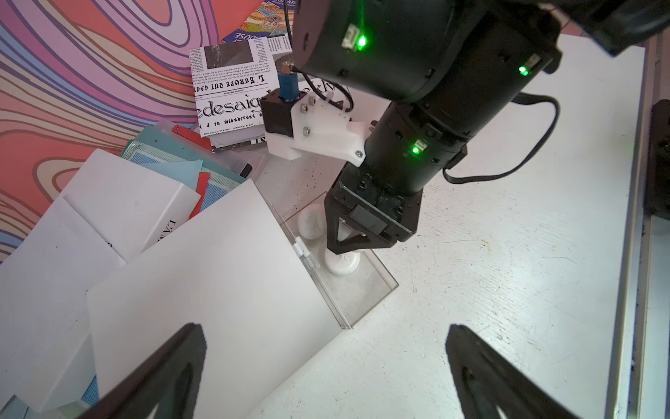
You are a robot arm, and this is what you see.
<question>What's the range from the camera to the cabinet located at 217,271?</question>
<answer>about 19.5 cm</answer>
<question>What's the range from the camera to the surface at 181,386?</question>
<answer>about 7.6 cm</answer>
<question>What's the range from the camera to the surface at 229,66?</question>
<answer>about 41.0 cm</answer>
